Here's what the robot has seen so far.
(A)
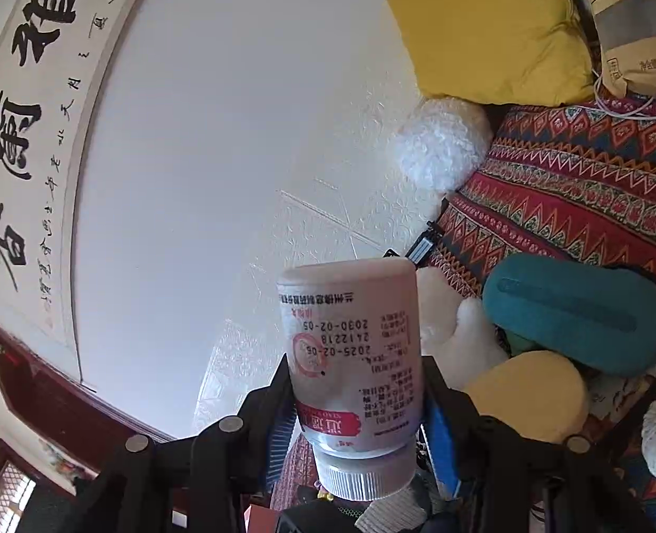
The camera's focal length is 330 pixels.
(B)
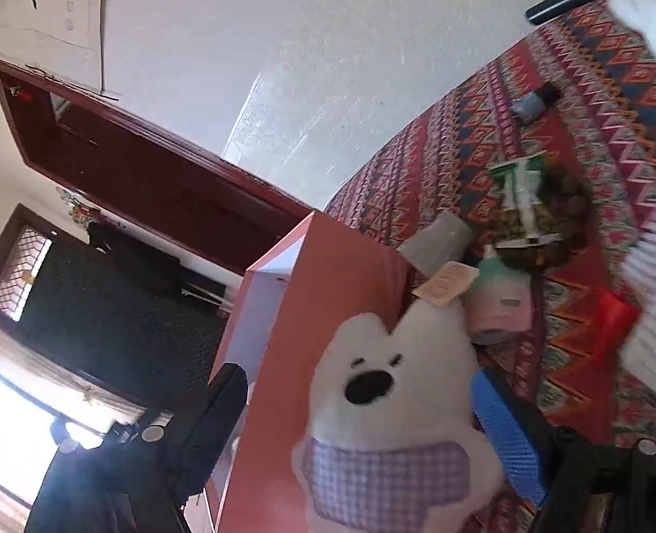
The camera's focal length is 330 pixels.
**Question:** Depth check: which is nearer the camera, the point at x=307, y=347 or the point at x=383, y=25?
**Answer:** The point at x=307, y=347

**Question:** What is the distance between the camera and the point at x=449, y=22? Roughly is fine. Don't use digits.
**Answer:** Thirty-eight centimetres

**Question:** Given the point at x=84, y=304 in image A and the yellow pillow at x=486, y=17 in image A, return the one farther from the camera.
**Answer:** The point at x=84, y=304 in image A

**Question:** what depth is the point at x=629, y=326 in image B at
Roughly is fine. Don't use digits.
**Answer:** Twelve centimetres

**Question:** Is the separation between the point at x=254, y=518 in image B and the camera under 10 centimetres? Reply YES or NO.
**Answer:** NO

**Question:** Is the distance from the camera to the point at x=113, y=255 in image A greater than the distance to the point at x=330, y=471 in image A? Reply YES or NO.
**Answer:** YES

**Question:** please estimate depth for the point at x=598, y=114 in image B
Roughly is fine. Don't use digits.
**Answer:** Eighteen centimetres

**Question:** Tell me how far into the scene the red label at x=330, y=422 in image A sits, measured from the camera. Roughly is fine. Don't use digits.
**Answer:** Nine centimetres

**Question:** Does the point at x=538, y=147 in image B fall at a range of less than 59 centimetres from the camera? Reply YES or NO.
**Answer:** YES

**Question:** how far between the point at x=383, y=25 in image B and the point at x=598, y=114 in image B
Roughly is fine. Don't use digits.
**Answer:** Thirty-nine centimetres

